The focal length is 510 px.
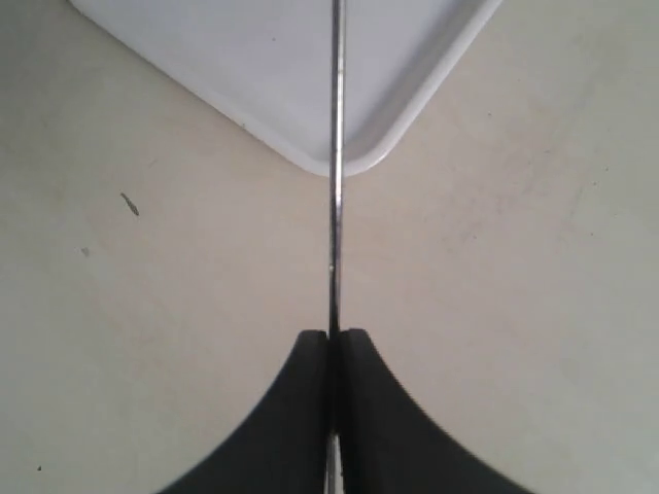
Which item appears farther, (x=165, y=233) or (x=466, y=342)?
(x=165, y=233)

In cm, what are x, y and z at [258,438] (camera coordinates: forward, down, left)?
(7.4, 3.1, 1.0)

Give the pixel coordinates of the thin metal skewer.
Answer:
[337,154]

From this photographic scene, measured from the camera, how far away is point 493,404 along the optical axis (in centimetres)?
22.4

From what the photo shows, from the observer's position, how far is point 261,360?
23.8 centimetres

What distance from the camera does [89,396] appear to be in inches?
9.74

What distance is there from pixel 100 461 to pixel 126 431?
0.063ft

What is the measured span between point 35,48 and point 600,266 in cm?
29.3

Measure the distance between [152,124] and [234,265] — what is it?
0.267ft

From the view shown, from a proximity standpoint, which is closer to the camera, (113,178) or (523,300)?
(523,300)

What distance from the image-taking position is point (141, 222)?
250 mm

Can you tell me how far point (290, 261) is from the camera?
23.9cm

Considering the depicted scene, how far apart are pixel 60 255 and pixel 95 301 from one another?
2.9 cm

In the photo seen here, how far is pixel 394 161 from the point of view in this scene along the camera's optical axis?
0.24m

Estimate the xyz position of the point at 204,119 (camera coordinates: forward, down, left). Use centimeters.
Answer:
(24.9, -5.3, 6.0)

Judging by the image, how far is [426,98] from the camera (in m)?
0.23

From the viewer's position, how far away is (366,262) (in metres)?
0.23
